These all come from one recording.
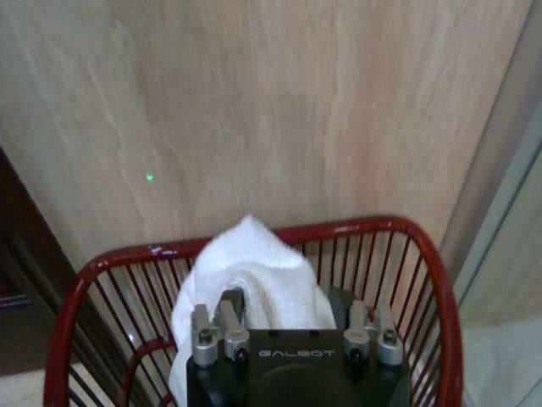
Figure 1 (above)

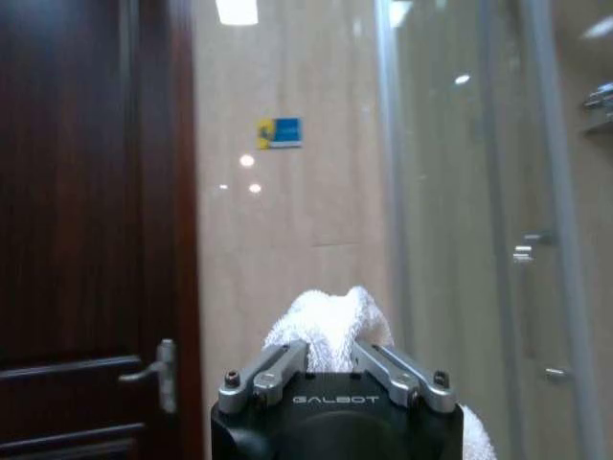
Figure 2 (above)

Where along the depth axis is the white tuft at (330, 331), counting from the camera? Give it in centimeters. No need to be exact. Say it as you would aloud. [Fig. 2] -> eighteen centimetres
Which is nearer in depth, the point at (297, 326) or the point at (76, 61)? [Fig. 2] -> the point at (297, 326)
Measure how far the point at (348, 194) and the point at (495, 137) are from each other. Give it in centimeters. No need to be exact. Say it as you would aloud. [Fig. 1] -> sixteen centimetres
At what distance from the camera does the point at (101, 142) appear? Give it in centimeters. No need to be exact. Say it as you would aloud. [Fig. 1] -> twenty-seven centimetres
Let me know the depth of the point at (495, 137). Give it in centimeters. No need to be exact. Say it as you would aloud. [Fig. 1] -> thirty centimetres
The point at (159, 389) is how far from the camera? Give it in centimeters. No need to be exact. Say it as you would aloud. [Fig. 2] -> eighty-six centimetres
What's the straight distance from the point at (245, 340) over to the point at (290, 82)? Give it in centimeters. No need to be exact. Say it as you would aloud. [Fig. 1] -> nineteen centimetres
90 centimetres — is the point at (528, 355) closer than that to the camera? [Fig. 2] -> yes
